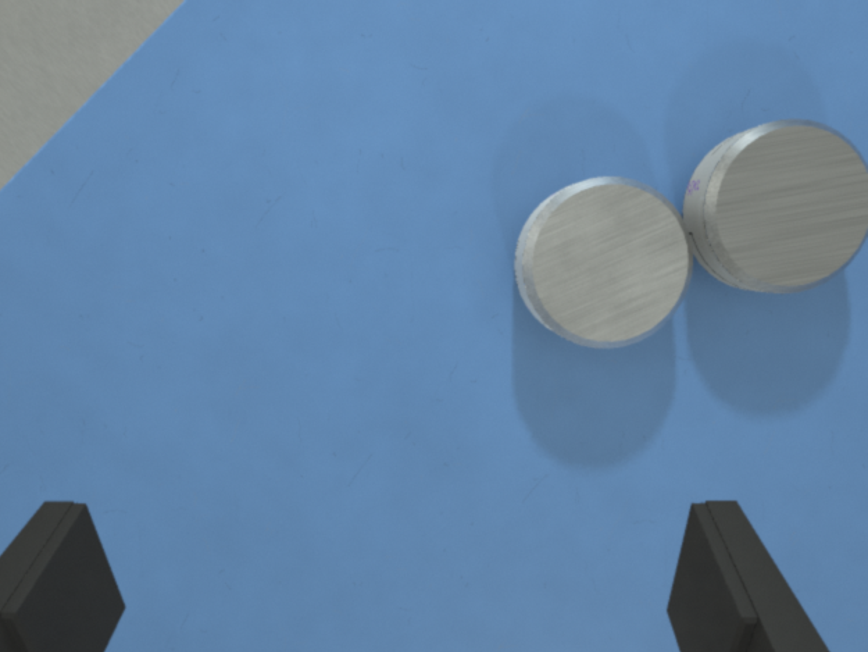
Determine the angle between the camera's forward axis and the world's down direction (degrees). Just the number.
7

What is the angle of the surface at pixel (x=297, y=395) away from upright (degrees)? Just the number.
90

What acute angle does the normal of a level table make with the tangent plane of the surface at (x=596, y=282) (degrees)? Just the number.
90

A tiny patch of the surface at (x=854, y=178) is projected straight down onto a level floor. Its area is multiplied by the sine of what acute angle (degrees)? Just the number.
90

